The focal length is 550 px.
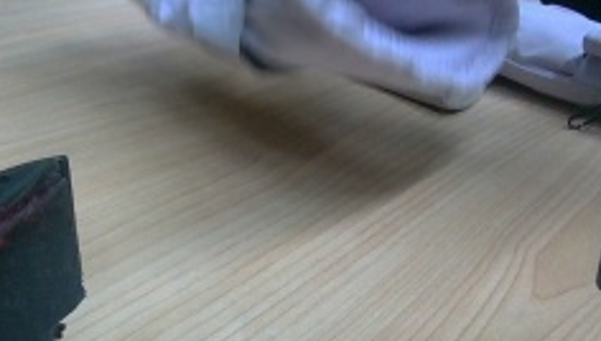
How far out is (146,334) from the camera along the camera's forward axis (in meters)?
0.165

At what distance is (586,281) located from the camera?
19.8 centimetres

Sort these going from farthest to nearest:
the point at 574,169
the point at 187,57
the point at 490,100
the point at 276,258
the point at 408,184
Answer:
the point at 187,57 → the point at 490,100 → the point at 574,169 → the point at 408,184 → the point at 276,258

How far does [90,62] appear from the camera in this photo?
34.5 cm

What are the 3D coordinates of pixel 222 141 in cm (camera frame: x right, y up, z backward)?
(-3.8, 1.4, -26.9)

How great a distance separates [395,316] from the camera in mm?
178

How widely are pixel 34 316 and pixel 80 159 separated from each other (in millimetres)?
184

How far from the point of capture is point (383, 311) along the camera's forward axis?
180 mm

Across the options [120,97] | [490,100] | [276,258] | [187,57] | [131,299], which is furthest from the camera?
[187,57]

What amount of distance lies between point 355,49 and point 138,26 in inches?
10.27

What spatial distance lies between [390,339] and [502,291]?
0.158 feet

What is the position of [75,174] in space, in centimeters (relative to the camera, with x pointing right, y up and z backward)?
(-9.7, -0.2, -23.6)

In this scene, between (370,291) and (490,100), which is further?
(490,100)

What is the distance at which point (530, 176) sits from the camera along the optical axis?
0.259 meters

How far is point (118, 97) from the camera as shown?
0.991 feet

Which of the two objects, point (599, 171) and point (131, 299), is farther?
point (599, 171)

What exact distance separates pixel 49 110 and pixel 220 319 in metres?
0.173

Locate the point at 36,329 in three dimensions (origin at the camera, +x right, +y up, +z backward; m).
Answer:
(-0.037, -0.022, -0.076)

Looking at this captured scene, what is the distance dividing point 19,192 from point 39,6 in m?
0.427

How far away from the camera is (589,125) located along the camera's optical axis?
30.9 centimetres

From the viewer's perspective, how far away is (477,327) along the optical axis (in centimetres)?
17.7

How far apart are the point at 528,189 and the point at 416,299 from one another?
96 millimetres

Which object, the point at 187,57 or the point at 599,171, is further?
the point at 187,57
